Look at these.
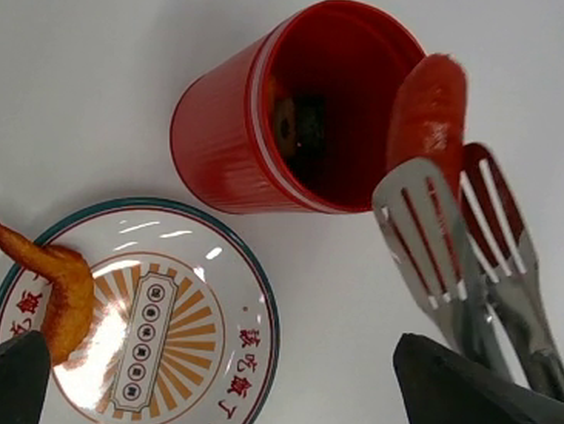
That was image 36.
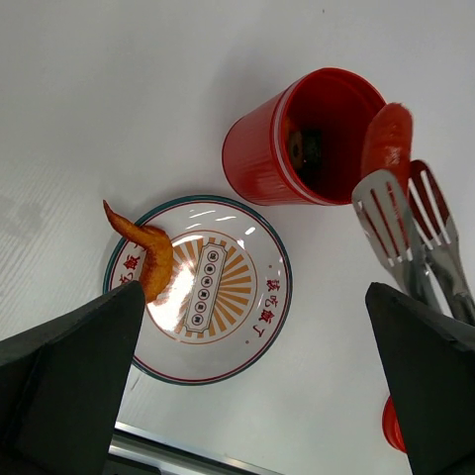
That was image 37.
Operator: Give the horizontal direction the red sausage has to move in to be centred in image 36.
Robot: left
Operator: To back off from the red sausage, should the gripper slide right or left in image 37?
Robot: left
